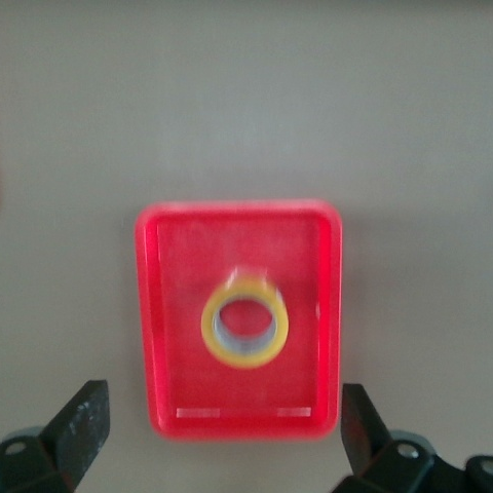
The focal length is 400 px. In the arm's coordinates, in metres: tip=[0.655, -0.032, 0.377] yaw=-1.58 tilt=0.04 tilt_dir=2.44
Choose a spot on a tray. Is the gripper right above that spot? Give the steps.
Tray: pixel (161, 309)
Going straight down, the gripper lands at: (251, 251)
Offset right in the image ≈ -0.126 m
Offset up in the image ≈ -0.080 m
Image right, in the arm's axes = (cos(yaw), sin(yaw)) = (cos(-1.58), sin(-1.58)) = (-0.009, -1.000)
Image up, in the arm's axes = (-sin(yaw), cos(yaw)) = (1.000, -0.009)
Move = offset right × image right + offset up × image up = -0.126 × (-0.009, -1.000) + (-0.080) × (1.000, -0.009) = (-0.079, 0.127) m
New position = tip + move = (0.655, -0.032) + (-0.079, 0.127) = (0.576, 0.095) m
Length of the move = √((-0.079)² + 0.127²) = 0.150 m
Lined up (within 0.02 m)? 0.150 ≥ 0.02, so no
